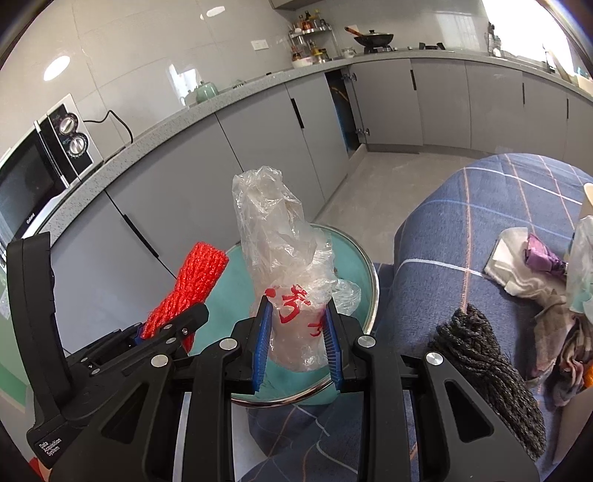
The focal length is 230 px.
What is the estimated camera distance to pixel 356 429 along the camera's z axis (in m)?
0.12

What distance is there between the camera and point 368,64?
113.8 cm

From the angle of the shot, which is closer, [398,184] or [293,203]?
[293,203]

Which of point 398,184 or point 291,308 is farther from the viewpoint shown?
point 398,184

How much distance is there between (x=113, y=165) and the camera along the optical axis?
378 mm

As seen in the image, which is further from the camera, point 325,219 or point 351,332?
point 325,219

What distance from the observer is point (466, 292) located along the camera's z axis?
0.451 ft

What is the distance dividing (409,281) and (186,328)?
0.584 ft

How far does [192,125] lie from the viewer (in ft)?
1.77

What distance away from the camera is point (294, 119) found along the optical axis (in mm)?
887

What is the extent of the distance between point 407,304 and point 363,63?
166.7 cm

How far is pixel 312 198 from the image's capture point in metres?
1.12

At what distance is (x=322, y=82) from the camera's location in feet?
3.26

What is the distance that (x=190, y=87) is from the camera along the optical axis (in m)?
0.98

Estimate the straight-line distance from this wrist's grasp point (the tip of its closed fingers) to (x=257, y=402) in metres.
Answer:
0.10

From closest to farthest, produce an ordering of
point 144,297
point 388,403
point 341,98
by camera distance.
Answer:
point 388,403 < point 144,297 < point 341,98

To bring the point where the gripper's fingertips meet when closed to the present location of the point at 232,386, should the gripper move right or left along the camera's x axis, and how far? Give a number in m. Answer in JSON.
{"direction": "left", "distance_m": 0.021}

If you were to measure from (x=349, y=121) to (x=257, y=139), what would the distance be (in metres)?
1.14

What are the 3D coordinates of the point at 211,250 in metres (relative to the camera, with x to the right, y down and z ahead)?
(-0.073, 0.006, 0.196)

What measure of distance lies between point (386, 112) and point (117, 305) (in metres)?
1.82

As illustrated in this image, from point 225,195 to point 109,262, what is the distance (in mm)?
408

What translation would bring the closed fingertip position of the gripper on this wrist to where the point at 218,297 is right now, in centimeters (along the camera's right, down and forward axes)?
(-10.3, 3.7, 16.5)

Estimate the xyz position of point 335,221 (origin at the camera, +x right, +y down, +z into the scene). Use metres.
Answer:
(0.225, -0.118, 1.214)

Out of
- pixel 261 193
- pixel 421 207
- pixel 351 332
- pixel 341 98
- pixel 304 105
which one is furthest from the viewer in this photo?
pixel 341 98

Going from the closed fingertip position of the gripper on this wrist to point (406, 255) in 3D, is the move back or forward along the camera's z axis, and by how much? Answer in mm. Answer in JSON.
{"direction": "forward", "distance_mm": 67}

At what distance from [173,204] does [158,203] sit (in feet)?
0.15

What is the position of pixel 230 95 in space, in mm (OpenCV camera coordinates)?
(-196, -463, 591)
